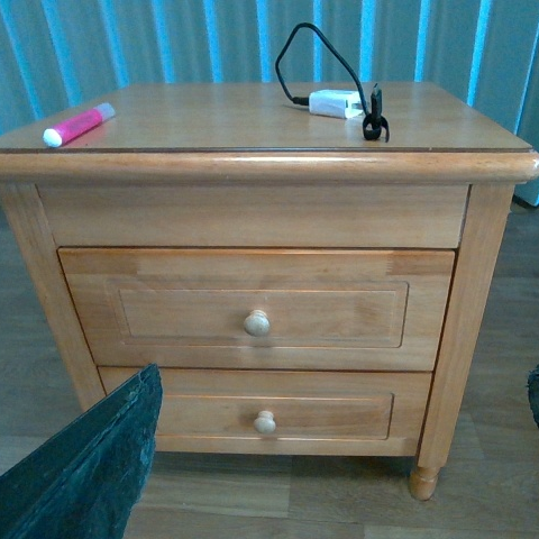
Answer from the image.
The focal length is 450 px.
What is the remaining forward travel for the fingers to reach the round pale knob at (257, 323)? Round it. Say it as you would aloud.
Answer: twenty-seven centimetres
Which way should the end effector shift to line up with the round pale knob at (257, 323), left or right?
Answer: left
